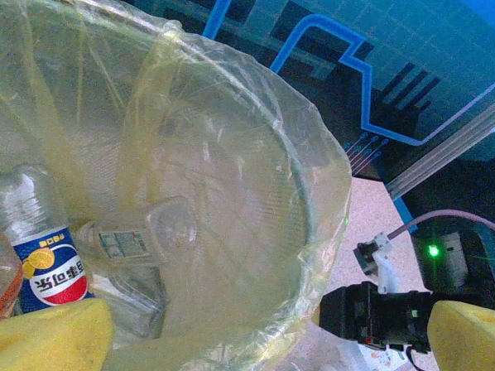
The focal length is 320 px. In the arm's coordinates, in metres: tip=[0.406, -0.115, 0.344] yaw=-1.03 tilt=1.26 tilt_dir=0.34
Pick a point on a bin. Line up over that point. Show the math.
Bin: at (142, 112)
Where the gripper would land: (200, 359)
Error right in the image ≈ -0.062 m
Error up in the image ≈ 0.204 m
Image right, in the arm's axes = (cos(yaw), sin(yaw)) = (cos(-1.03), sin(-1.03)) = (0.515, -0.857)
Image up, in the arm's axes = (-sin(yaw), cos(yaw)) = (0.857, 0.515)
Move = error right × image right + error up × image up = -0.062 × (0.515, -0.857) + 0.204 × (0.857, 0.515) = (0.143, 0.158) m
New position = tip + move = (0.406, -0.115) + (0.143, 0.158) = (0.549, 0.043) m
Distance to move = √(0.143² + 0.158²) = 0.213 m
Lined up before moving (within 0.02 m)? 0.213 ≥ 0.02, so no
